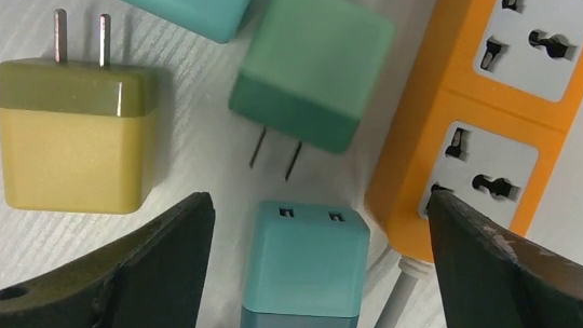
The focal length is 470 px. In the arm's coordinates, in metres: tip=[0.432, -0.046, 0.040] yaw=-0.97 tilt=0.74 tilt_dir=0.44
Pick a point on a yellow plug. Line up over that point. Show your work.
Yellow plug: pixel (76, 105)
Going straight down, the gripper lands at: (311, 182)
Offset right in the picture ≈ -0.071 m
Offset up in the picture ≈ 0.032 m
Picture right, in the arm's axes = (cos(yaw), sin(yaw)) = (cos(-0.97), sin(-0.97)) = (0.565, -0.825)
Picture up, in the arm's axes = (-sin(yaw), cos(yaw)) = (0.825, 0.565)
Move = offset right * picture right + offset up * picture up = -0.071 * (0.565, -0.825) + 0.032 * (0.825, 0.565) = (-0.014, 0.077) m
Target = tip + move = (0.432, -0.046) + (-0.014, 0.077) = (0.418, 0.031) m
Length of the move = sqrt((-0.014)^2 + 0.077^2) = 0.078 m
Lined up before the move (within 0.02 m)? 0.078 >= 0.02, so no
